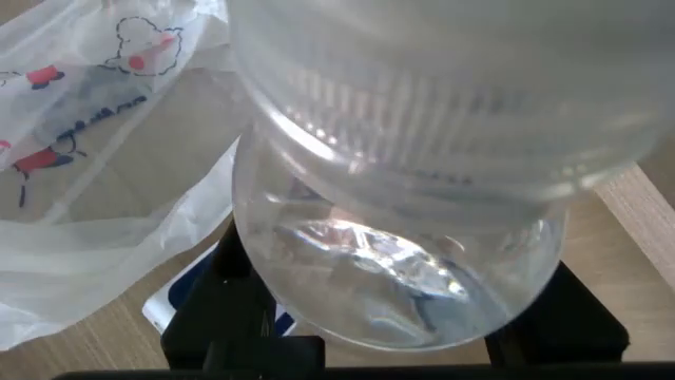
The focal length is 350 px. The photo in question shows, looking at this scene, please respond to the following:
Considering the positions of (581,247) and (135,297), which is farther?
(581,247)

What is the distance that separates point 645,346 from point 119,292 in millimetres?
551

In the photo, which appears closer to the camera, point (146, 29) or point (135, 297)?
point (135, 297)

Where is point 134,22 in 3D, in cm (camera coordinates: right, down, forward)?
(-19.2, -16.0, 32.8)

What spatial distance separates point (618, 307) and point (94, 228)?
56.5cm

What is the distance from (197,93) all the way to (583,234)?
1.511 feet

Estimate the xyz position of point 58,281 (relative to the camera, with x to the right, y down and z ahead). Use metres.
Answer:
(-0.152, 0.051, 0.189)

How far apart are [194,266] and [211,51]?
238 mm

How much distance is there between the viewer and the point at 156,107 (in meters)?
0.35

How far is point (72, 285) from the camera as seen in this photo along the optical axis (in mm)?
192

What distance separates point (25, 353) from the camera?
0.806ft

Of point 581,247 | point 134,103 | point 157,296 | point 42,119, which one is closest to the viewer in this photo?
point 157,296

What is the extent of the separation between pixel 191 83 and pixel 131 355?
0.26m

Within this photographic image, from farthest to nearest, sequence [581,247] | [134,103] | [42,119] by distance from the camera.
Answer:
[581,247] → [134,103] → [42,119]

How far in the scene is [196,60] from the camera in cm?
36.6

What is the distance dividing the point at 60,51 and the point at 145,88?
0.235ft

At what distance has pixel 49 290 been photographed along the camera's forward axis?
18.2 centimetres

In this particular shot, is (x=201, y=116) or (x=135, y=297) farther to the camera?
(x=201, y=116)

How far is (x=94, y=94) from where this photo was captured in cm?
32.0

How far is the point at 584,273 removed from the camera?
0.41 metres

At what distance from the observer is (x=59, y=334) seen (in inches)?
10.09

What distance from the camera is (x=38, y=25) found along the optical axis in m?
0.27

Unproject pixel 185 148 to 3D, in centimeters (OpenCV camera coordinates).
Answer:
(-15.0, -4.1, 34.3)
